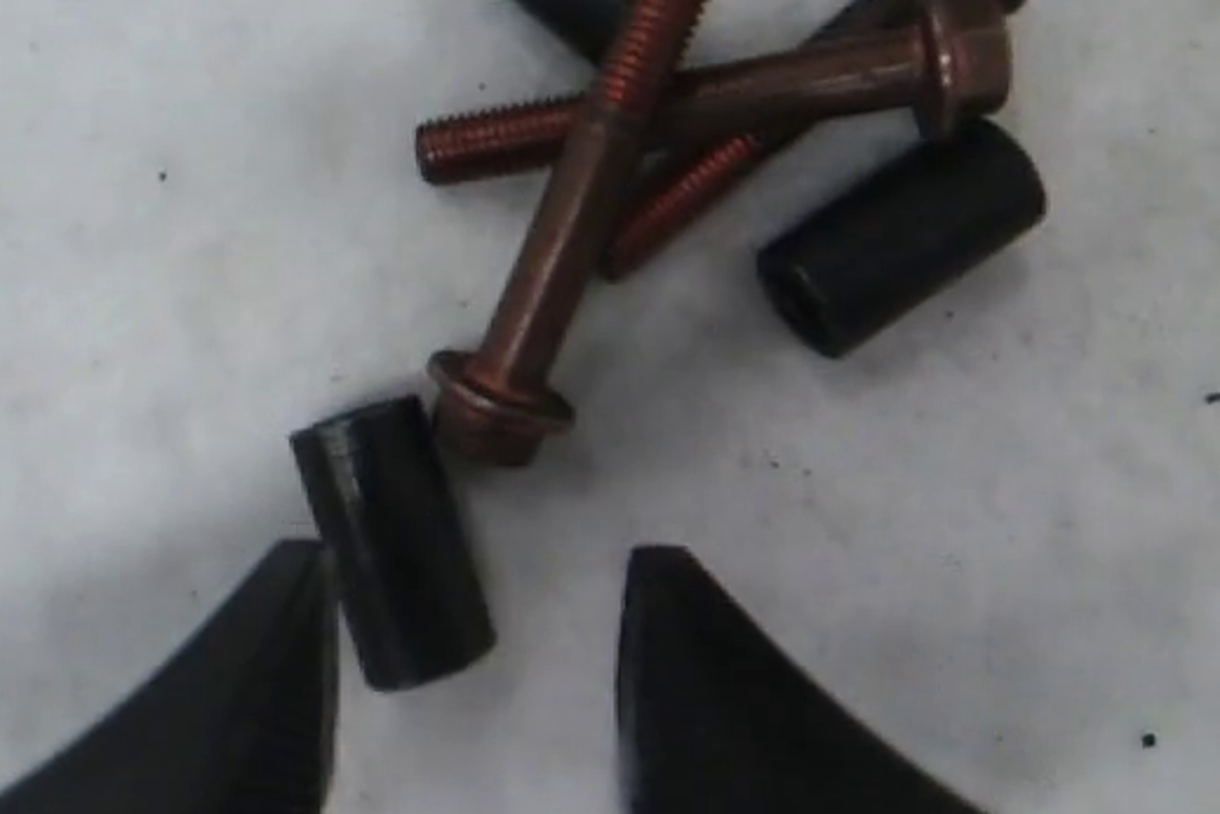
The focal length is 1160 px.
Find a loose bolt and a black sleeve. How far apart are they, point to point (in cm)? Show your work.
Loose bolt: at (584, 189), depth ≈ 14.2 cm
Black sleeve: at (393, 542), depth ≈ 14.2 cm
Difference across the image ≈ 4.9 cm
Depth difference = 14.2 - 14.2 = 0.0 cm
Distance = sqrt(difference across the image^2 + depth difference^2) = sqrt(4.9^2 + 0.0^2) = 4.9 cm
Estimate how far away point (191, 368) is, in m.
0.157
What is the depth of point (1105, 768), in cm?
16.0
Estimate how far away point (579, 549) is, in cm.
15.8
